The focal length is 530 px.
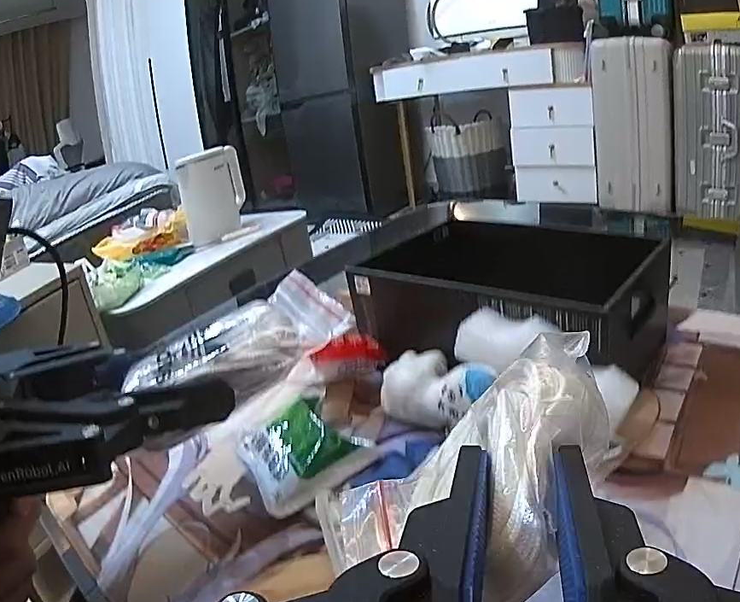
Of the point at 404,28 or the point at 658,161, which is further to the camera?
the point at 404,28

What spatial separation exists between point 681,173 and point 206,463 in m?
1.92

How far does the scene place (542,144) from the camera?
1957 mm

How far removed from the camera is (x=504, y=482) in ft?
0.35

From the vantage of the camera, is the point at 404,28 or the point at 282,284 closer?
the point at 282,284

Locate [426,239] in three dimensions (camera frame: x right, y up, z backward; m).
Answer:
(0.042, 0.047, -0.397)

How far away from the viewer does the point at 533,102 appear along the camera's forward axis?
190.8cm

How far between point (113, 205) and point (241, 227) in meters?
0.89

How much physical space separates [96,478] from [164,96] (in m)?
3.65

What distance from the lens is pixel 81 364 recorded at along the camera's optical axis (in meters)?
0.24

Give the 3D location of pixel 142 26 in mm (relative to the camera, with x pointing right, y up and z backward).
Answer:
(-1757, 1900, -3126)

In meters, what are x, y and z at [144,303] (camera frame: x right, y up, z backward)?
(-0.454, 0.001, -0.977)

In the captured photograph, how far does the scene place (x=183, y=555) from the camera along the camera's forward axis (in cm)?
23.3

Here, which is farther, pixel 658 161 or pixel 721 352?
pixel 658 161

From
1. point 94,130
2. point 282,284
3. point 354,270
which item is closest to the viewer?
point 282,284

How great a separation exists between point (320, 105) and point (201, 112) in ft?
3.59

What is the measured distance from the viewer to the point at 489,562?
97 millimetres

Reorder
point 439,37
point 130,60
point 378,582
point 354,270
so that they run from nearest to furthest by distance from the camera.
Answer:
1. point 378,582
2. point 354,270
3. point 439,37
4. point 130,60

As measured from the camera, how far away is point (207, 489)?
0.28 metres

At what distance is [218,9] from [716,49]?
2.65 meters

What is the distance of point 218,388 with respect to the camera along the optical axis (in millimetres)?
216

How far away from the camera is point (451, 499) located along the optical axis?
92mm

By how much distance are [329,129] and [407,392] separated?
2.40m
